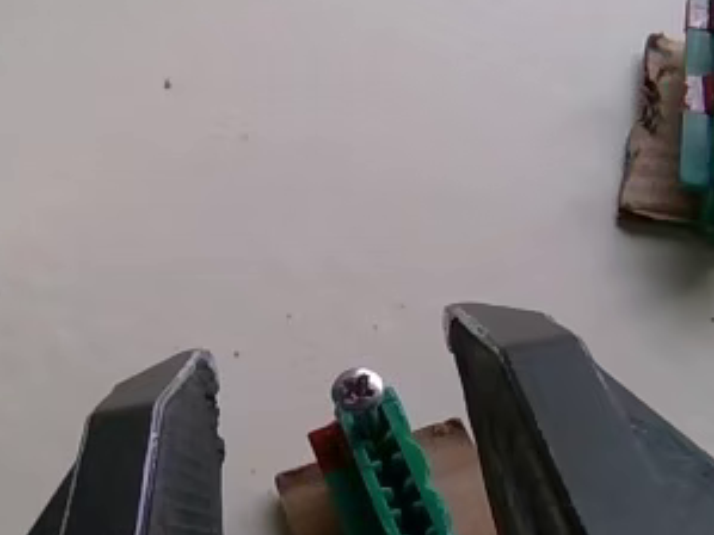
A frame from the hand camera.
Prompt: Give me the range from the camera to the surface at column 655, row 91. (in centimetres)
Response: Approximately 16.8cm.

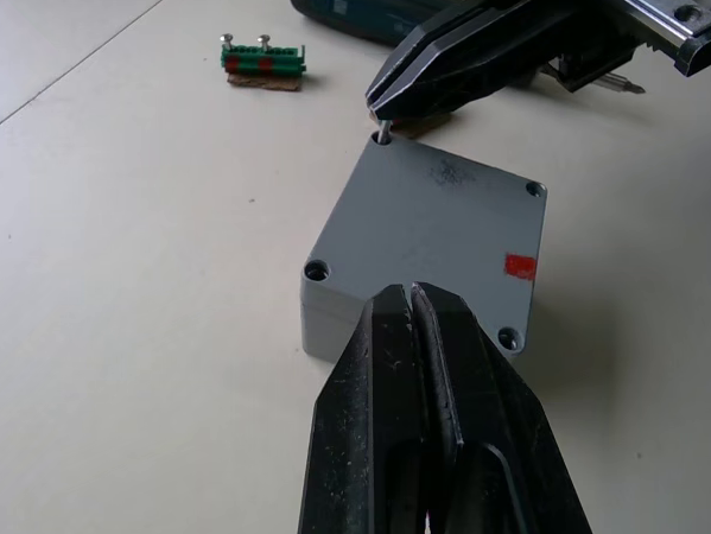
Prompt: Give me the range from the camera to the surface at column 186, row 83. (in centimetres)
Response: Approximately 27.6cm.

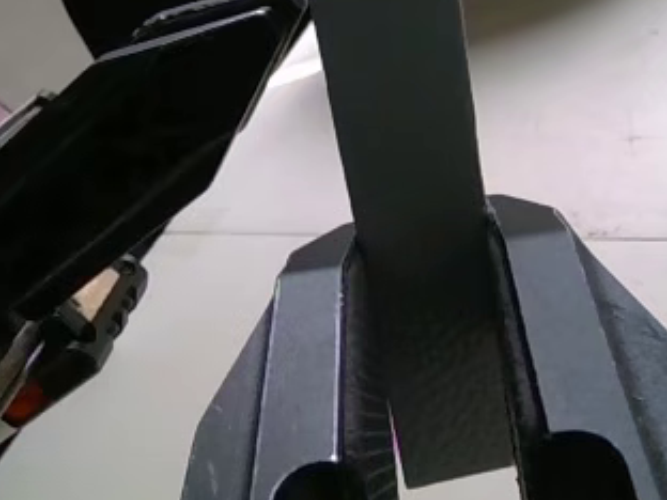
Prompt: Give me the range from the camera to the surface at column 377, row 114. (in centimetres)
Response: Approximately 8.8cm.

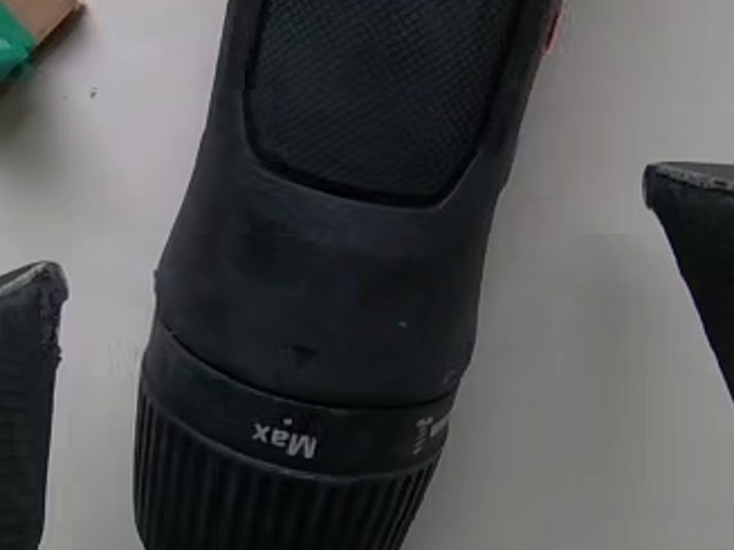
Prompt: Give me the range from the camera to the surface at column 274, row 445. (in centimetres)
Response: Approximately 10.3cm.

